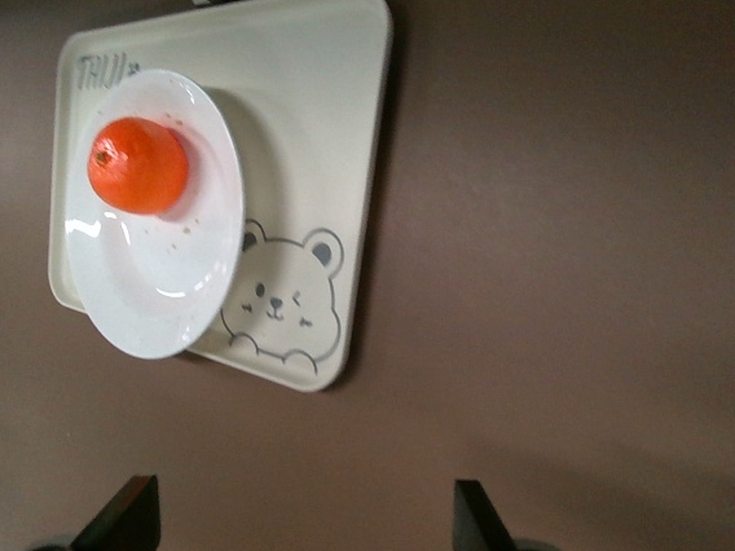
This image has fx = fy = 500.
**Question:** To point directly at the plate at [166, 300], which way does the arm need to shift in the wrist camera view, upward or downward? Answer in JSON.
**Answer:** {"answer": "up"}

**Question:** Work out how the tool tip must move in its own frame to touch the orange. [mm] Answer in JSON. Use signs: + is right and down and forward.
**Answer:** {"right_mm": -143, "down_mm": -141, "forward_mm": 230}

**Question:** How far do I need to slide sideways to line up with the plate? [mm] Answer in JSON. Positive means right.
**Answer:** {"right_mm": -142}

